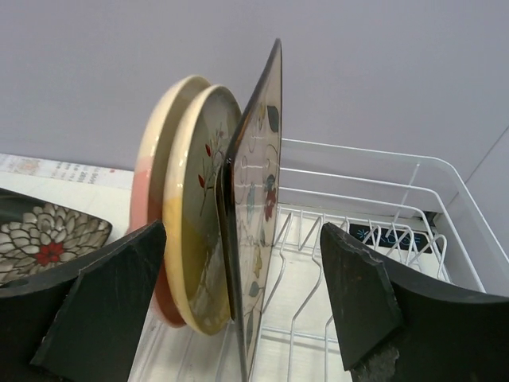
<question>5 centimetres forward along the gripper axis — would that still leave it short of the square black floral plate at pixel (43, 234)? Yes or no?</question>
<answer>Yes.</answer>
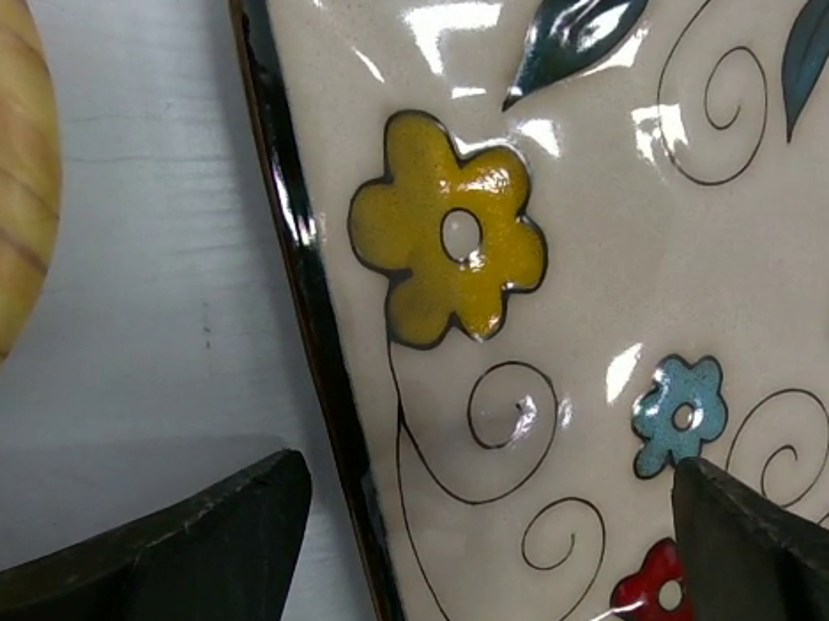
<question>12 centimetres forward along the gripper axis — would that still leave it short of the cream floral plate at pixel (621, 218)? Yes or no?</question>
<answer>No.</answer>
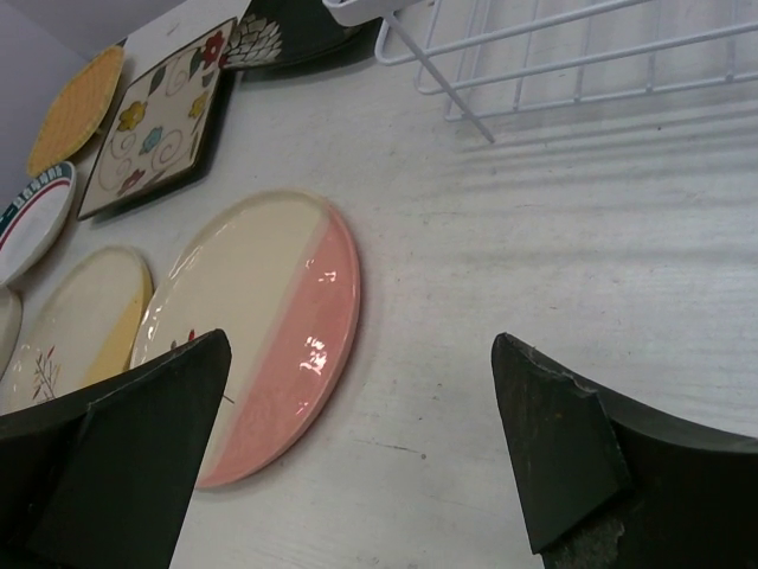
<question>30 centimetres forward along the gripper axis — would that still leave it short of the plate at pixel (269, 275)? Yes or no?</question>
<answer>No.</answer>
